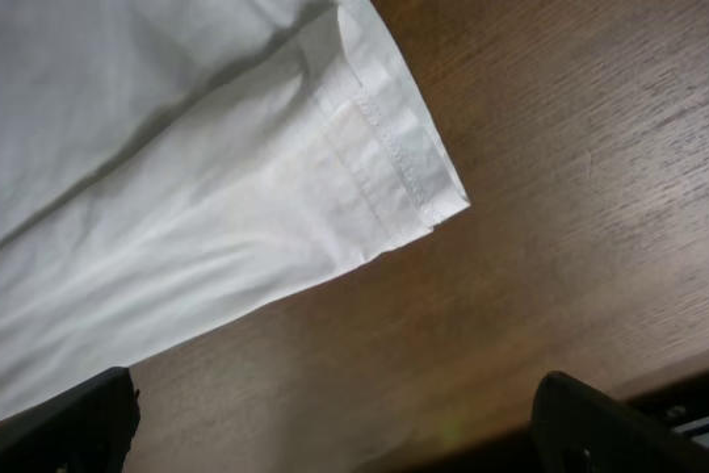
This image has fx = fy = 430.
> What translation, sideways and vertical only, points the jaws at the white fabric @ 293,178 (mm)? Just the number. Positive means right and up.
[-23, 5]
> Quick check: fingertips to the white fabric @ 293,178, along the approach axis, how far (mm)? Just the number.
146
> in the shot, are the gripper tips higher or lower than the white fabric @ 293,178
lower
